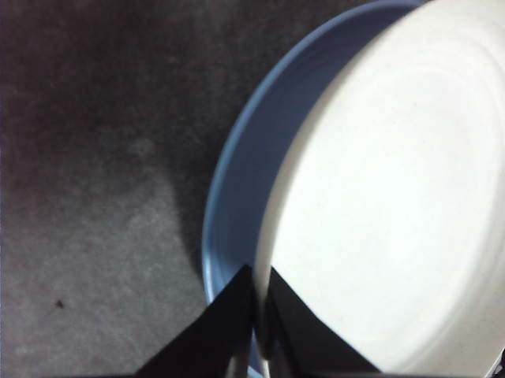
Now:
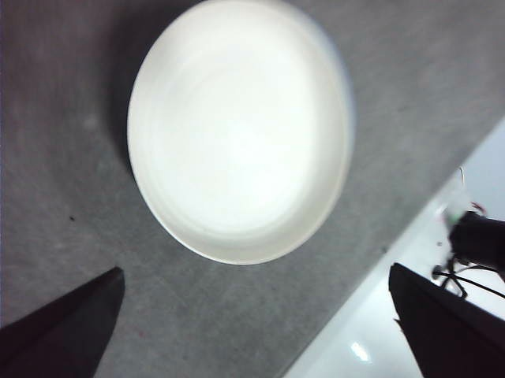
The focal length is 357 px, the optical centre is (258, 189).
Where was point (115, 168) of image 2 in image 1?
[158, 226]
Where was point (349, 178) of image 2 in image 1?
hidden
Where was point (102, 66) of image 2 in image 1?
[190, 47]
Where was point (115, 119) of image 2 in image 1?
[183, 144]
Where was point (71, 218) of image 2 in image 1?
[59, 303]
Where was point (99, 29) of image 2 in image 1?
out of view
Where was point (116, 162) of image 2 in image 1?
[163, 216]
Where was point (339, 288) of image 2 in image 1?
out of view
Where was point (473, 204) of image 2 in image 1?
out of view
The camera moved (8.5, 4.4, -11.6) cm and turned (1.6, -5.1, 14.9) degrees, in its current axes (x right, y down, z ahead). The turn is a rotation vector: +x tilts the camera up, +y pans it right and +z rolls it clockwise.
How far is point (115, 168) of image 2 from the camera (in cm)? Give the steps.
Match in image 1: (158, 226)
Lens distortion: small
With the camera's turn undone = (158, 226) rotated by (-1.6, 5.1, -14.9) degrees = (205, 255)
Shift in x = 205 - 115 = 90 px
Pixels from centre = 205 - 258 = -53 px
Depth = (focal length * move right - pixels from centre * move ahead) / shift = (357 * 8.5 - (-53) * (-11.6)) / 90 = (3034.5 - 614.8) / 90 = 2419.7 / 90 = 26.9 cm
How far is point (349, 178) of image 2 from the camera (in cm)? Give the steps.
Match in image 1: hidden, so can't triangulate
Estimated depth: about 38.7 cm
